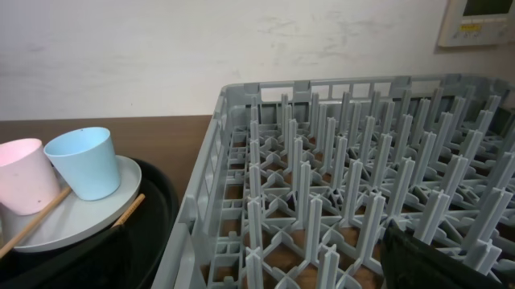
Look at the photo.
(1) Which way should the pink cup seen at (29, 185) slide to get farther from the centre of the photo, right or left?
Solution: left
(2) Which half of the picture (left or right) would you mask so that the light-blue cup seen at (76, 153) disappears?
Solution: left
